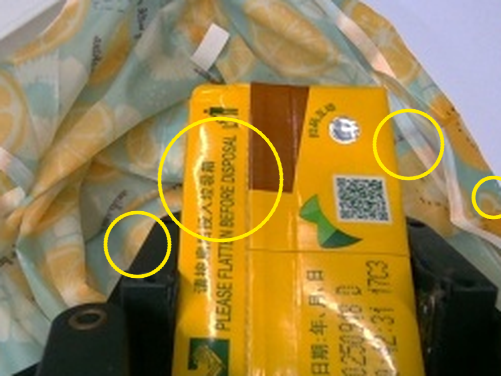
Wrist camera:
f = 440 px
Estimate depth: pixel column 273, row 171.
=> 8.6cm
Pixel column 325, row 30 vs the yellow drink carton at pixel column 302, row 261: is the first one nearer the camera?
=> no
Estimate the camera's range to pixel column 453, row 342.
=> 7.2cm
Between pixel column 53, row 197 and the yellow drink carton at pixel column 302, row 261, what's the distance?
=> 14.5cm
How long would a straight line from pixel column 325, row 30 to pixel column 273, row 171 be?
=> 14.9cm
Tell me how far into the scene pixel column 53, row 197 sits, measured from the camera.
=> 18.8cm
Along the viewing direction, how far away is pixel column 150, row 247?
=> 8.4cm
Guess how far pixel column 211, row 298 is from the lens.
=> 7.5cm
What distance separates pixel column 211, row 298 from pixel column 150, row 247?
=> 1.7cm
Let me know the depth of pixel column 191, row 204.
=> 8.3cm
